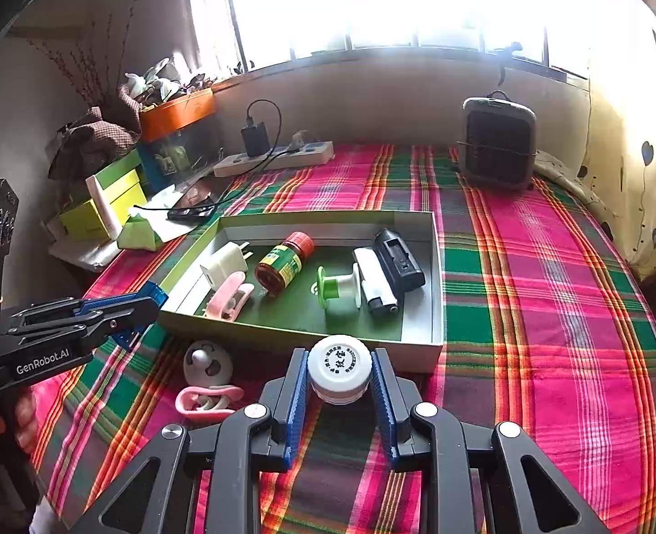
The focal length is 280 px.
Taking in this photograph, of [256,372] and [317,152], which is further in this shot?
[317,152]

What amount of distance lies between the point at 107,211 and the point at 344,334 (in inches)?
20.39

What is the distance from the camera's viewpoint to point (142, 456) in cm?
4.9

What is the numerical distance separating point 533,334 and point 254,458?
0.678 ft

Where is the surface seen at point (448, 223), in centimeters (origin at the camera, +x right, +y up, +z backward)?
(13.5, 5.0, -29.1)

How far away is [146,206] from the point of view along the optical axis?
36.5 cm

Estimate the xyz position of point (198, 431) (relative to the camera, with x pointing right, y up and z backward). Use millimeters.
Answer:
(-41, -50, -69)

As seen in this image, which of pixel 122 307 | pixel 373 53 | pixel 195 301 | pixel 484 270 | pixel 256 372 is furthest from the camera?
pixel 373 53

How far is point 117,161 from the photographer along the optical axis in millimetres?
463

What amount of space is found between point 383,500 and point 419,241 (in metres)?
0.22

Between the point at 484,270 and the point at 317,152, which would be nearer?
the point at 484,270

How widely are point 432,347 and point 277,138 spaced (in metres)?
0.64

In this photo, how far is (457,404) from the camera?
0.473ft

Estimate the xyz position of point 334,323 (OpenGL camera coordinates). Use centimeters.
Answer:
(0.5, -4.3, -21.0)

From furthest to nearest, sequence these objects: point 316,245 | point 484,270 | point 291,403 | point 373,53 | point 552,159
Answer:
point 373,53 > point 552,159 > point 316,245 > point 484,270 > point 291,403

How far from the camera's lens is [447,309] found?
0.20 m

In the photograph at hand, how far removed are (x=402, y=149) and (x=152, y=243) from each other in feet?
1.56

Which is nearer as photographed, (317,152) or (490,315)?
(490,315)

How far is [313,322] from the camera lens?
0.21m

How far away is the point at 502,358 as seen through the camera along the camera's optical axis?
16.0 cm

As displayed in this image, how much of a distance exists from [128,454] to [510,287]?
0.35 m

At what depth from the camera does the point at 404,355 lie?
155 mm

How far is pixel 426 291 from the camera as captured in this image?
21.8 centimetres
